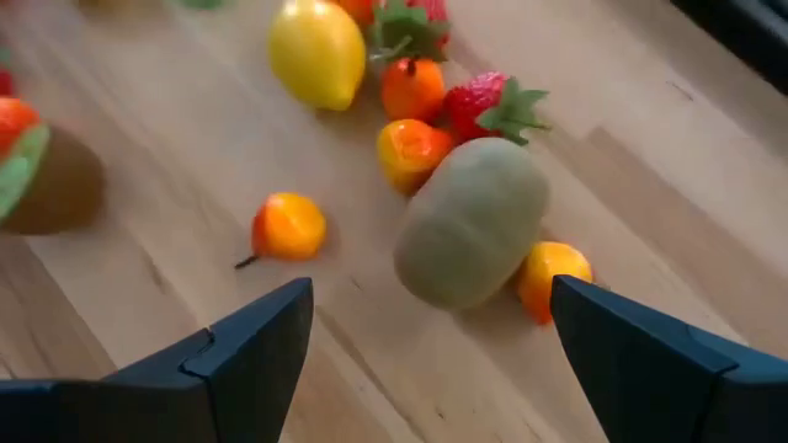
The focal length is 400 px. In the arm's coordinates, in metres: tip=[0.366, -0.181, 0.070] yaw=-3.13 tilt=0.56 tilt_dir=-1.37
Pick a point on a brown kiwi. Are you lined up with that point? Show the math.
Brown kiwi: pixel (472, 222)
Going straight down, the gripper lands at: (443, 292)
Gap right in the image ≈ 0.011 m
Gap up in the image ≈ 0.025 m
Image right, in the arm's axes = (cos(yaw), sin(yaw)) = (cos(-3.13), sin(-3.13)) = (-1.000, -0.012)
Image up, in the arm's axes = (-sin(yaw), cos(yaw)) = (0.012, -1.000)
Move = gap right × image right + gap up × image up = 0.011 × (-1.000, -0.012) + 0.025 × (0.012, -1.000) = (-0.011, -0.025) m
Target = tip + move = (0.366, -0.181) + (-0.011, -0.025) = (0.355, -0.206) m
Distance to move = √((-0.011)² + (-0.025)²) = 0.027 m
Lined up (within 0.02 m)? 0.027 ≥ 0.02, so no
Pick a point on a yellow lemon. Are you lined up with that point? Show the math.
Yellow lemon: pixel (317, 49)
Going straight down, the gripper lands at: (443, 292)
Gap right in the image ≈ -0.052 m
Gap up in the image ≈ 0.102 m
Image right, in the arm's axes = (cos(yaw), sin(yaw)) = (cos(-3.13), sin(-3.13)) = (-1.000, -0.012)
Image up, in the arm's axes = (-sin(yaw), cos(yaw)) = (0.012, -1.000)
Move = gap right × image right + gap up × image up = -0.052 × (-1.000, -0.012) + 0.102 × (0.012, -1.000) = (0.053, -0.101) m
Target = tip + move = (0.366, -0.181) + (0.053, -0.101) = (0.419, -0.282) m
Distance to move = √(0.053² + (-0.101)²) = 0.114 m
Lined up (within 0.02 m)? 0.114 ≥ 0.02, so no
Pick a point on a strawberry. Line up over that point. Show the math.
Strawberry: pixel (489, 105)
Going straight down, the gripper lands at: (443, 292)
Gap right in the image ≈ 0.020 m
Gap up in the image ≈ 0.077 m
Image right, in the arm's axes = (cos(yaw), sin(yaw)) = (cos(-3.13), sin(-3.13)) = (-1.000, -0.012)
Image up, in the arm's axes = (-sin(yaw), cos(yaw)) = (0.012, -1.000)
Move = gap right × image right + gap up × image up = 0.020 × (-1.000, -0.012) + 0.077 × (0.012, -1.000) = (-0.019, -0.077) m
Target = tip + move = (0.366, -0.181) + (-0.019, -0.077) = (0.347, -0.258) m
Distance to move = √((-0.019)² + (-0.077)²) = 0.079 m
Lined up already (within 0.02 m)? 0.079 ≥ 0.02, so no
